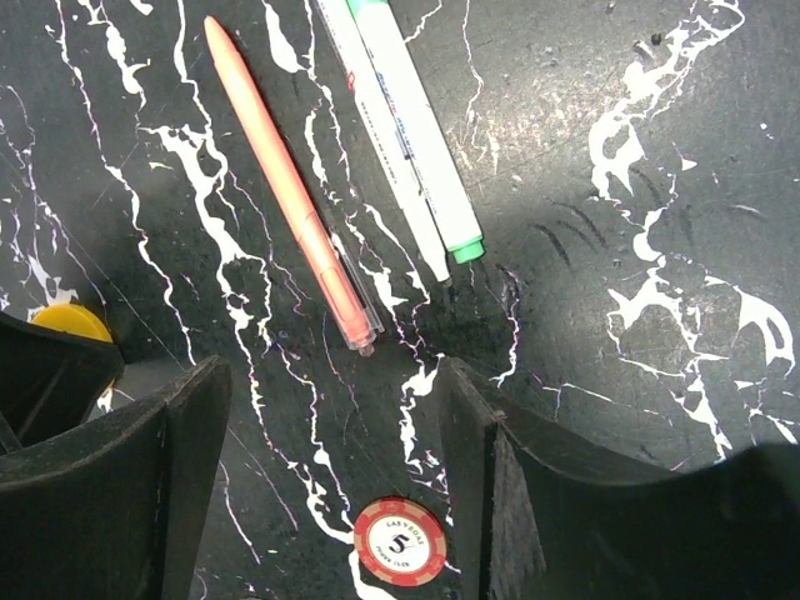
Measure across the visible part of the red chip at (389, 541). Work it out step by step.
Physical size ~ 3.9 cm
Endpoints: (355, 541), (446, 541)
Size in the image = 446 - 355 = 91 px
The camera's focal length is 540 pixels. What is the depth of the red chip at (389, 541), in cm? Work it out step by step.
Depth = focal length * physical size / size in the image = 540 * 3.9 / 91 = 23.1 cm
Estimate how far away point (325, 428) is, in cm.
22.9
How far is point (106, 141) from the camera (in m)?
0.234
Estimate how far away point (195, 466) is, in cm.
11.7
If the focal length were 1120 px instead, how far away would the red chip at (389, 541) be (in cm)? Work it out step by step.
Depth = focal length * physical size / size in the image = 1120 * 3.9 / 91 = 48.0 cm
